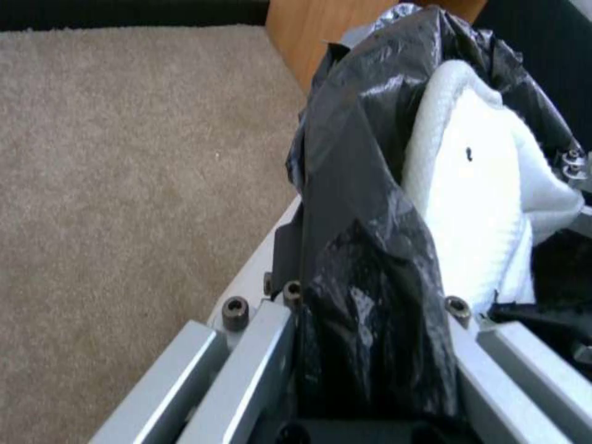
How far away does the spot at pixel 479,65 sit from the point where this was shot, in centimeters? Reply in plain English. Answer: Depth: 14.6 centimetres.
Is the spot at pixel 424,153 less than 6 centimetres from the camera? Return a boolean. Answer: False
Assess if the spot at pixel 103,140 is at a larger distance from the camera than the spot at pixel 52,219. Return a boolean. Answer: True
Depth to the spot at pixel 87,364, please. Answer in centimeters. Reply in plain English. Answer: About 34.0 centimetres from the camera.
